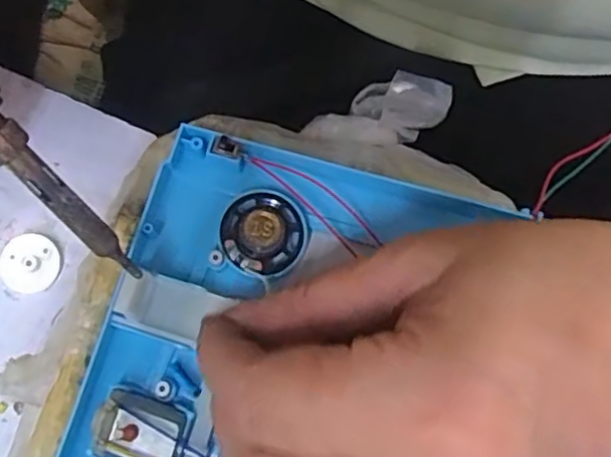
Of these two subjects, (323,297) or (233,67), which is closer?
(323,297)

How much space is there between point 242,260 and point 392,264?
6.4 centimetres

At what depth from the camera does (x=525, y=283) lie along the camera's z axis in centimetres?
15.1

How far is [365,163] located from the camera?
0.236 m

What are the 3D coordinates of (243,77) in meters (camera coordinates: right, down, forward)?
(-0.033, -0.080, 0.328)

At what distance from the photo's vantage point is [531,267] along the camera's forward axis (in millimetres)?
156

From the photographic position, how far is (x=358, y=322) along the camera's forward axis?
175 millimetres

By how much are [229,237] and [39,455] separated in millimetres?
90

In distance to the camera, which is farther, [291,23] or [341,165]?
[291,23]

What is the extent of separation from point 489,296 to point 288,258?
0.286 feet

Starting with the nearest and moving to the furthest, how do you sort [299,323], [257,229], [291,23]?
1. [299,323]
2. [257,229]
3. [291,23]

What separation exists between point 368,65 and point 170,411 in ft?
0.648

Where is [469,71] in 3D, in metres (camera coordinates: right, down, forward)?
(0.079, -0.077, 0.318)

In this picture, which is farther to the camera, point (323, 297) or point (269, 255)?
point (269, 255)

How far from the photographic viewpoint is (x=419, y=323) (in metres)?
0.149

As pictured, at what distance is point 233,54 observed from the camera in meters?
0.330

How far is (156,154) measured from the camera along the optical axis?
0.231 metres

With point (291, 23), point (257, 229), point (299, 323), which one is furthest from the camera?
point (291, 23)

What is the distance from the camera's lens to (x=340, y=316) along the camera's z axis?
17.6 cm

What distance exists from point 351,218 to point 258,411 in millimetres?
93

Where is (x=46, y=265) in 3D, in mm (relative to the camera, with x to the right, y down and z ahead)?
(-104, 15, 248)

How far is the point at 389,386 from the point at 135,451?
0.302ft

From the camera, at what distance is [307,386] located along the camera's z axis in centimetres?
14.8
